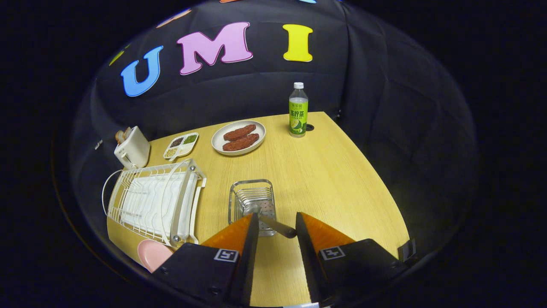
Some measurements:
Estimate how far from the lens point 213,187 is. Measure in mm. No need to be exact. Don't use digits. three hundred thirty-nine millimetres
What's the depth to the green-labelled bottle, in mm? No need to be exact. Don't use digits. four hundred five millimetres
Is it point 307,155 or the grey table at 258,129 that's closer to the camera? not in this picture
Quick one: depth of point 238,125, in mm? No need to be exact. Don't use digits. five hundred fifty-five millimetres
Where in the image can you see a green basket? not in frame
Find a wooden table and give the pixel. 324,179
